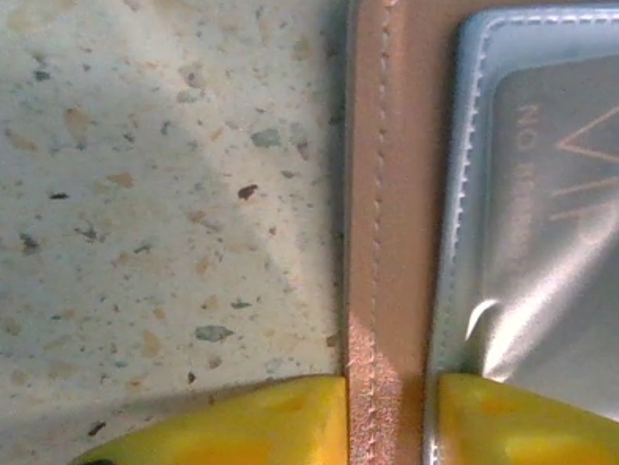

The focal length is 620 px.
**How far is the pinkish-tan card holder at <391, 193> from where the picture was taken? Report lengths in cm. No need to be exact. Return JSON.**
{"answer_cm": 7}

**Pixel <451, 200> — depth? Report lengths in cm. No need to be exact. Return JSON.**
{"answer_cm": 7}

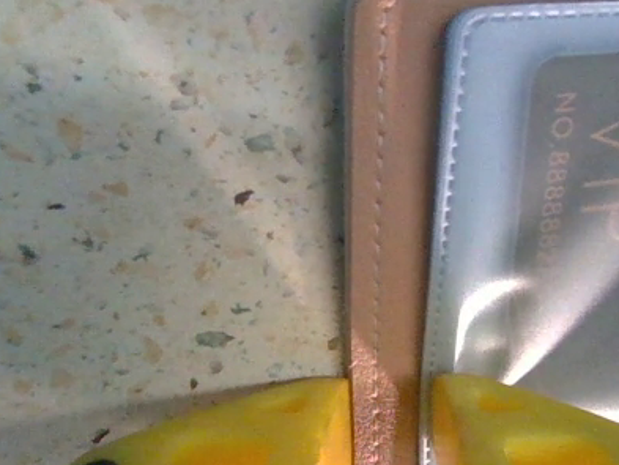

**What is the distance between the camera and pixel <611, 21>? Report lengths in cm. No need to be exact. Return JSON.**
{"answer_cm": 7}

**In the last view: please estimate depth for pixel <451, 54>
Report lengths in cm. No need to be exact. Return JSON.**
{"answer_cm": 7}

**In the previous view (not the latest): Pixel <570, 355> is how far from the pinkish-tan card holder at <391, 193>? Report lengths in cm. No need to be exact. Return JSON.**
{"answer_cm": 4}

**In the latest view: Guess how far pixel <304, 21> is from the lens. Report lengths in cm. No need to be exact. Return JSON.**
{"answer_cm": 7}

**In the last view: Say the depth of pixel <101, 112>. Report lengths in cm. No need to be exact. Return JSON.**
{"answer_cm": 7}

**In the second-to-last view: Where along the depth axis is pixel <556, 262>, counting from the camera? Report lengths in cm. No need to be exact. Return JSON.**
{"answer_cm": 8}

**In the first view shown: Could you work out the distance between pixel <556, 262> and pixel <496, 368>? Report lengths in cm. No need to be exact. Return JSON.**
{"answer_cm": 2}

